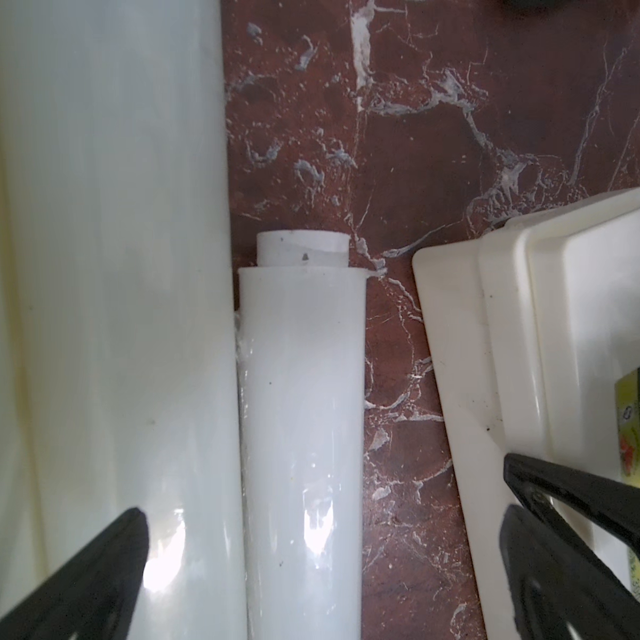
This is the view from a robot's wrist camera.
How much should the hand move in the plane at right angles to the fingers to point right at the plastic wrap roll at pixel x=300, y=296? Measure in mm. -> left by 8 mm, then up by 34 mm
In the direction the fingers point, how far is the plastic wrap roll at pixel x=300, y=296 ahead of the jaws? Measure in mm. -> 63 mm
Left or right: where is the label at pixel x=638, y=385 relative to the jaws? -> right
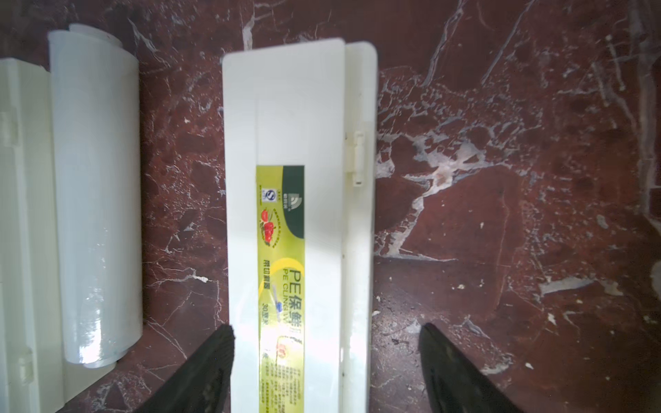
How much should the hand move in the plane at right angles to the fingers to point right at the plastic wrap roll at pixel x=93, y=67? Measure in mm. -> left by 222 mm, then up by 97 mm
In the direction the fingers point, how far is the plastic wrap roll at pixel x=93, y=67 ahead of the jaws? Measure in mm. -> 185 mm
